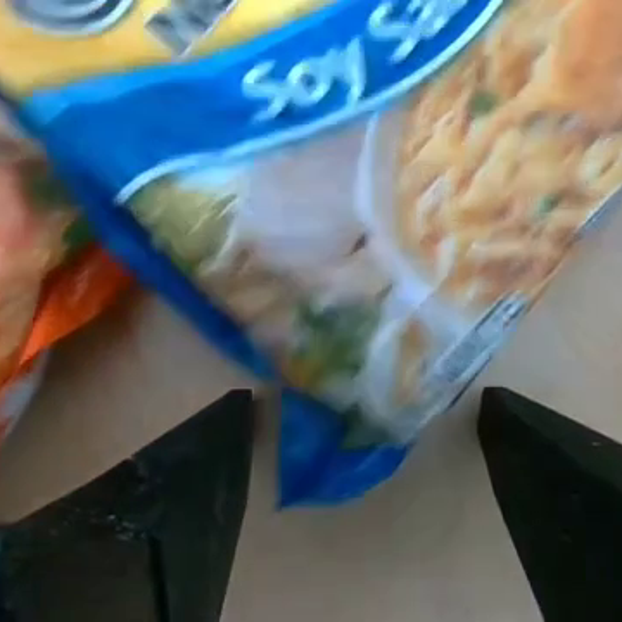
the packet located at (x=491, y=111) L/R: right
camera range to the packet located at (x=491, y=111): 3.5 inches
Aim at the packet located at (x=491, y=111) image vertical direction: up
